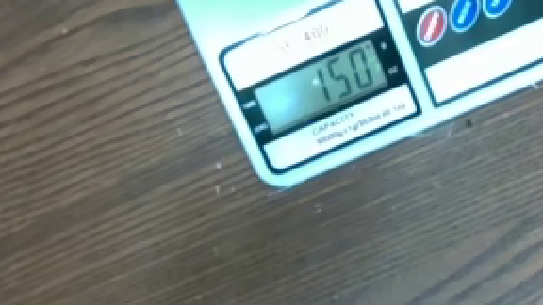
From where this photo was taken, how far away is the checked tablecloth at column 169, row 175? Can't see any checked tablecloth.
How far is the scale at column 498, row 53 from where the picture was taken? Around 25.0 cm.
what is distance of the display at column 325, row 78 to the camera Around 25.6 cm.
